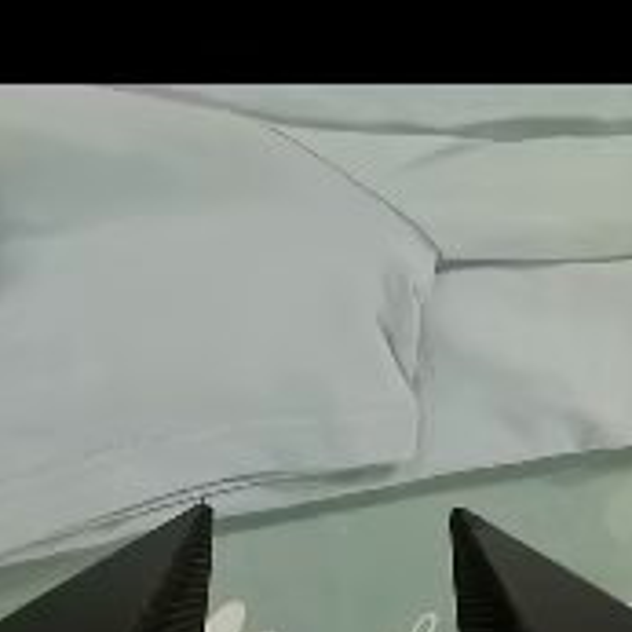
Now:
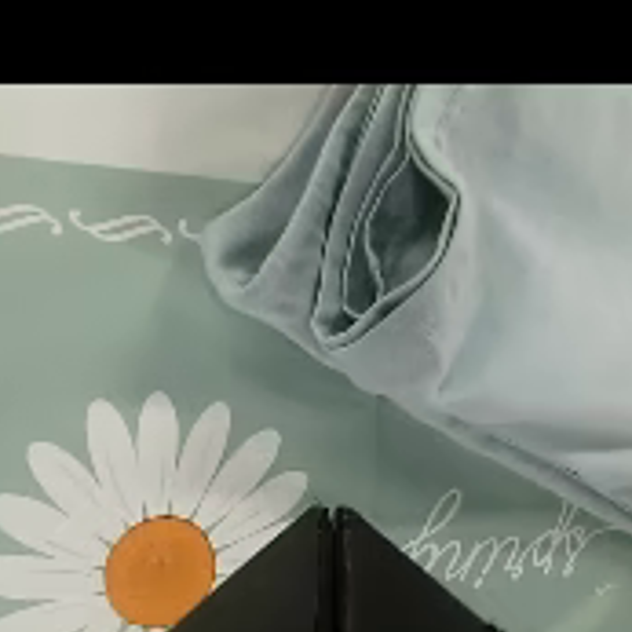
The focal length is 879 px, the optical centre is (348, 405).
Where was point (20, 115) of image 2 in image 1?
out of view
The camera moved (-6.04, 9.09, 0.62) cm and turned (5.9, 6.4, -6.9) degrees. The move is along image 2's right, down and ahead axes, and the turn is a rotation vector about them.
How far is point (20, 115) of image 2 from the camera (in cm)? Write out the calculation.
Same point in image 1: out of view, so can't triangulate
Estimated depth ≈ 26.1 cm
